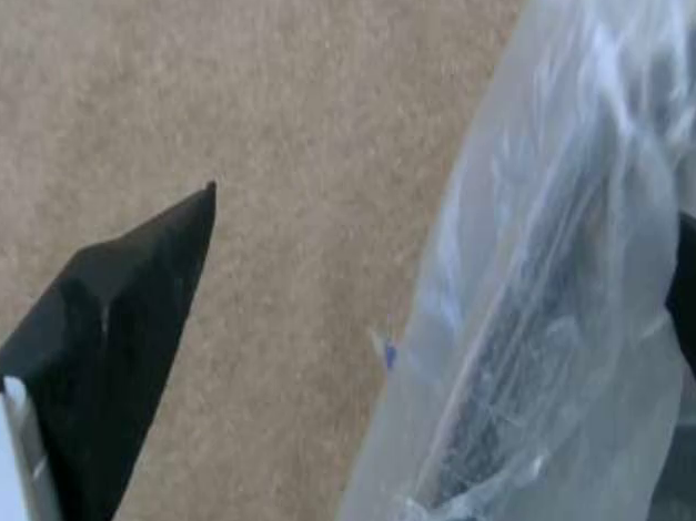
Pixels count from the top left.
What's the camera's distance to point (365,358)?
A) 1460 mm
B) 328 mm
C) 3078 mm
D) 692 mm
B

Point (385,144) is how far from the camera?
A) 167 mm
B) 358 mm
B

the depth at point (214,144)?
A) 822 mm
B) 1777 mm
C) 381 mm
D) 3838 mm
C

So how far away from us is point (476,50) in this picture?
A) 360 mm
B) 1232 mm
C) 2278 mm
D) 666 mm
A

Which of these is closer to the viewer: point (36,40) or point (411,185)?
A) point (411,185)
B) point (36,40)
A

